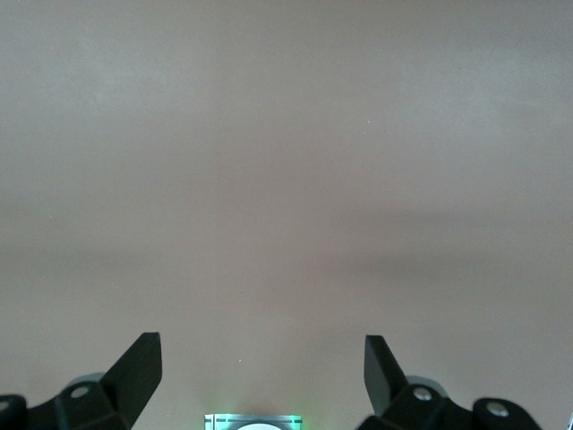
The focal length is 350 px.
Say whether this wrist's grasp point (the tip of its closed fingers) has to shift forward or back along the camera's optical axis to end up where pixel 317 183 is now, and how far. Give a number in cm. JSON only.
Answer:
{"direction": "forward", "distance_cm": 42.2}

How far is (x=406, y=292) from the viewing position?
0.640 meters

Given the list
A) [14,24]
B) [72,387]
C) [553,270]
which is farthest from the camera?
[553,270]

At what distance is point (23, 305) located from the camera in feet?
2.034

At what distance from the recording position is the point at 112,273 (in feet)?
2.007

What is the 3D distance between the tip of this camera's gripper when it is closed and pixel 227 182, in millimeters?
442

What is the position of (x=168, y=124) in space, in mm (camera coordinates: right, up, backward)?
(-193, 147, -555)

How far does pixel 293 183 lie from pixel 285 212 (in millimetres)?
53

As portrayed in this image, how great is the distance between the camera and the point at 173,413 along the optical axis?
0.688 meters

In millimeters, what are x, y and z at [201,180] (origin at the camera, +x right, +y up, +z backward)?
(-145, 60, -578)

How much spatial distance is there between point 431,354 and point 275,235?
39.2 centimetres

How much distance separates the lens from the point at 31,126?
1.796 feet

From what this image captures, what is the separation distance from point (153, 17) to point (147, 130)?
0.167 metres

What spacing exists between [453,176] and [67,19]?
65.8 centimetres

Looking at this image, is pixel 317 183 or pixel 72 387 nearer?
pixel 72 387

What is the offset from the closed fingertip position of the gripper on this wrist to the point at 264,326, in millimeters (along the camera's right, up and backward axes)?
(-34, -146, -483)

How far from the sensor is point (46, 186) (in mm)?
571

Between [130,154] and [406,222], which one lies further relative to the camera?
[406,222]

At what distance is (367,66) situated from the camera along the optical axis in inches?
21.42

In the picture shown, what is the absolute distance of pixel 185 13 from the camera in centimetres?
51.7

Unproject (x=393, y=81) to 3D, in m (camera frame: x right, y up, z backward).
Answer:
(0.167, 0.216, -0.551)

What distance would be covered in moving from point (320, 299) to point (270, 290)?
3.69 inches

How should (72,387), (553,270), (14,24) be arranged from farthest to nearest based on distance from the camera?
(553,270) > (14,24) > (72,387)

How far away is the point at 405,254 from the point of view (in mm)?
623

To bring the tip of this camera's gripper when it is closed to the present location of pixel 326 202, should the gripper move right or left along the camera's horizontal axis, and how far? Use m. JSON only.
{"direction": "right", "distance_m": 0.075}

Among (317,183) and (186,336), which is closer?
(317,183)

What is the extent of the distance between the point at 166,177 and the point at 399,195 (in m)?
0.395
